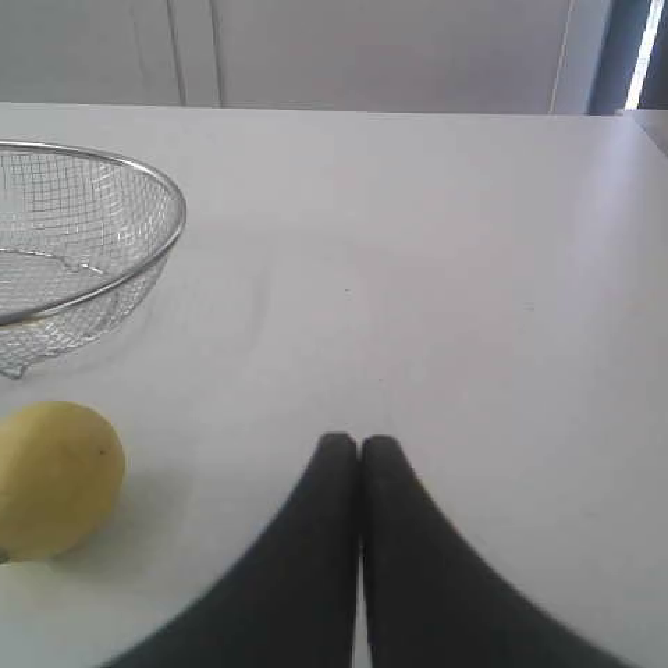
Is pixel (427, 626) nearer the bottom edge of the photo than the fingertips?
Yes.
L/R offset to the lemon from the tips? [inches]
Left by 4.6 inches.
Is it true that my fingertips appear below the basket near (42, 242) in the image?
Yes.
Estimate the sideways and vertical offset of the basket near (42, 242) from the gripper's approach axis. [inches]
Left by 8.2 inches, then down by 1.9 inches.
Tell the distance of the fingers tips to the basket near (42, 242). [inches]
~16.2 inches.
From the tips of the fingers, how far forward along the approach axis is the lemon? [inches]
~4.7 inches.
